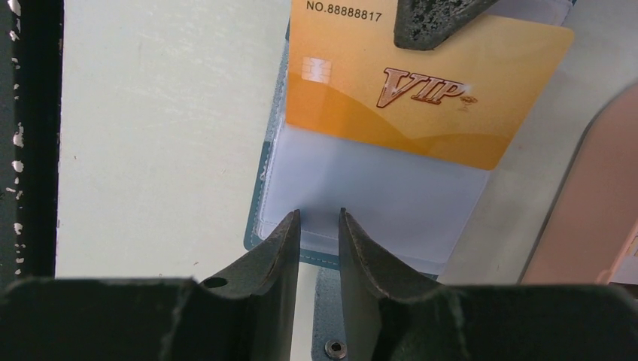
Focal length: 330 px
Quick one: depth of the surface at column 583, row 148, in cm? Estimated at 14.8 cm.
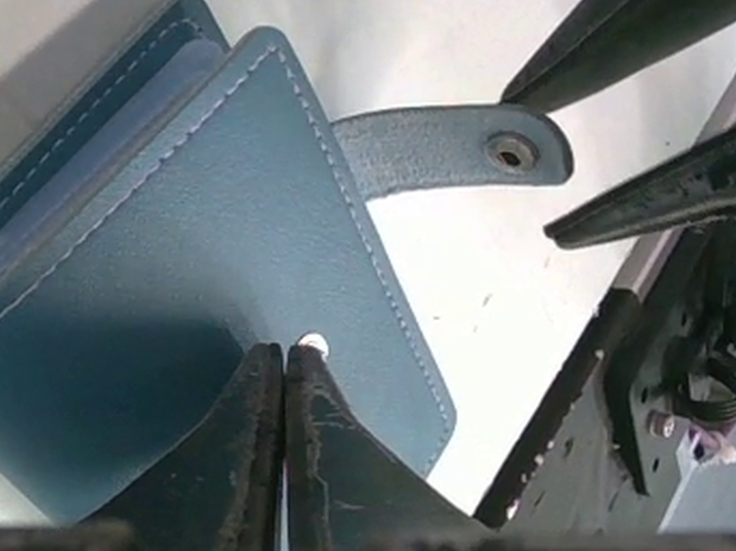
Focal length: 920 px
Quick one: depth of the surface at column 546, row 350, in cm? Estimated at 29.4 cm.
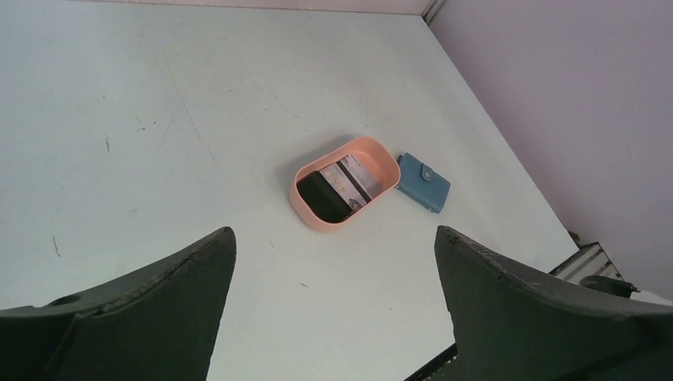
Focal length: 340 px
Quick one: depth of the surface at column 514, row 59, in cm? Estimated at 80.4 cm.
